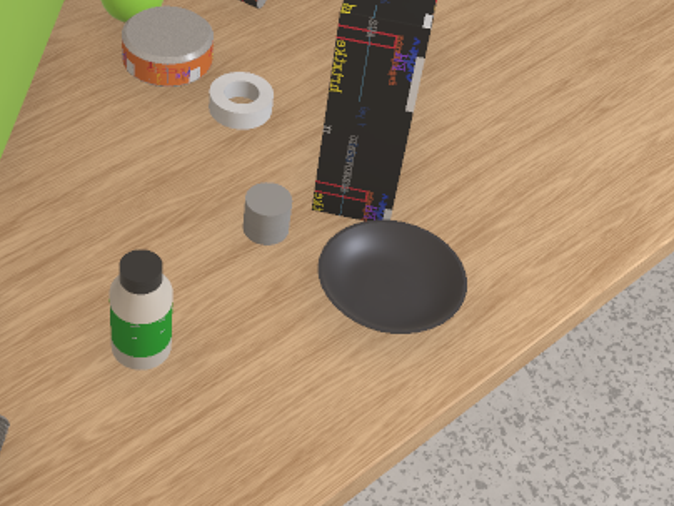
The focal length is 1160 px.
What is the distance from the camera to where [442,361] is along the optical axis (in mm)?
880

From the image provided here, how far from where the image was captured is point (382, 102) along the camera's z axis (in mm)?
874

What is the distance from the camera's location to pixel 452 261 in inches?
36.32

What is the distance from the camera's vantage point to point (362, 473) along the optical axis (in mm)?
809

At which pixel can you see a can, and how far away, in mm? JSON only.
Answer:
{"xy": [167, 45], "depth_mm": 1040}

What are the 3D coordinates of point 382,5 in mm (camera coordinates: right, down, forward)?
(33, -177, 830)

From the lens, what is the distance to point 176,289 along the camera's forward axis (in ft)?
2.937

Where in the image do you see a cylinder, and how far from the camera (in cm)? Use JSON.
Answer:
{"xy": [267, 212], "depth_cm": 91.5}

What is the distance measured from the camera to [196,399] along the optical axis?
83.0 cm

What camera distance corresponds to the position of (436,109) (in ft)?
3.529

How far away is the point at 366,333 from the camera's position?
0.889 m
